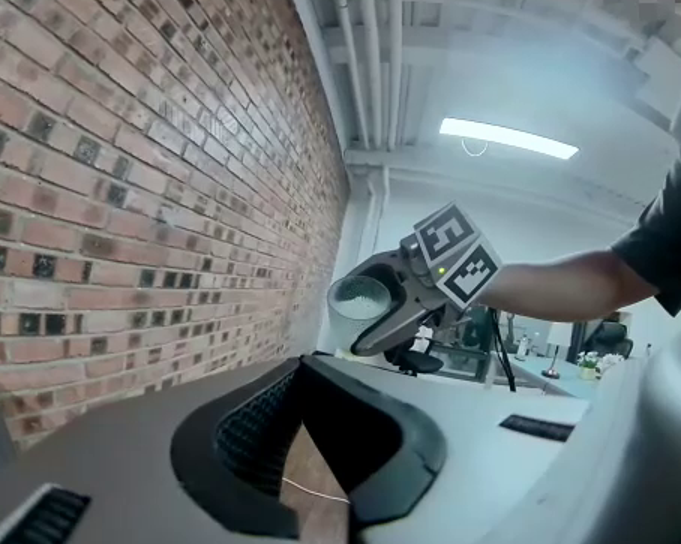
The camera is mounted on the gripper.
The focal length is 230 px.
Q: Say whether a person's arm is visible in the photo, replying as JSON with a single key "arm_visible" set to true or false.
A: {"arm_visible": true}
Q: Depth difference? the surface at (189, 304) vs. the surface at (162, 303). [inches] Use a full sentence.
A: Taking the surface at (162, 303) as the reference, the surface at (189, 304) is farther away by 4.6 inches.
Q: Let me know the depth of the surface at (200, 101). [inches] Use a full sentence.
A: Judging by eye, the surface at (200, 101) is 17.9 inches from the camera.
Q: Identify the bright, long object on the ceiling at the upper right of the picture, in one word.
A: Light
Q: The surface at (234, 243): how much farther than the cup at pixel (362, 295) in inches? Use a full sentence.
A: With the cup at pixel (362, 295) set to zero depth, the surface at (234, 243) sits at 20.9 inches.
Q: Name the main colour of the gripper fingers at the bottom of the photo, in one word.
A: Black
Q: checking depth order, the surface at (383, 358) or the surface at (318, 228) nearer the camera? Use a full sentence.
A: Of the two, the surface at (383, 358) and the surface at (318, 228), the one nearest the camera is the surface at (318, 228).
